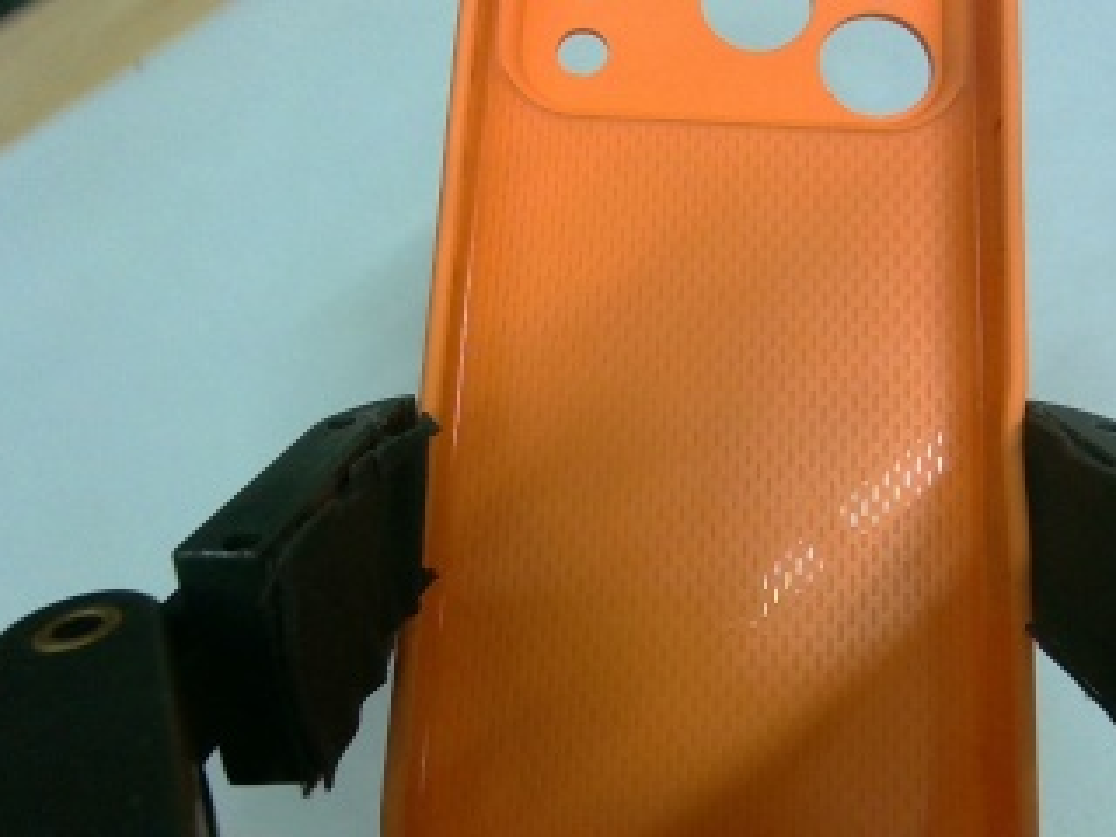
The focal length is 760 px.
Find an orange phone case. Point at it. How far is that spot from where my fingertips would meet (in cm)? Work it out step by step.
Where the fingertips would meet: pixel (706, 469), depth ≈ 11.4 cm
Orange phone case: pixel (716, 653), depth ≈ 8.7 cm
Ahead = object depth − fingertip depth = 8.7 − 11.4 = -2.7 cm
Right of the fingertips ≈ -0.1 cm
Down from the fingertips ≈ 2.0 cm
Straight-line distance = √(ahead² + right² + down²) = √((-2.7)² + (-0.1)² + 2.0²) = 3.4 cm
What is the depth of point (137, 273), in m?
0.23
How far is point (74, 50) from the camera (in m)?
0.29
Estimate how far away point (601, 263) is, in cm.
9.5
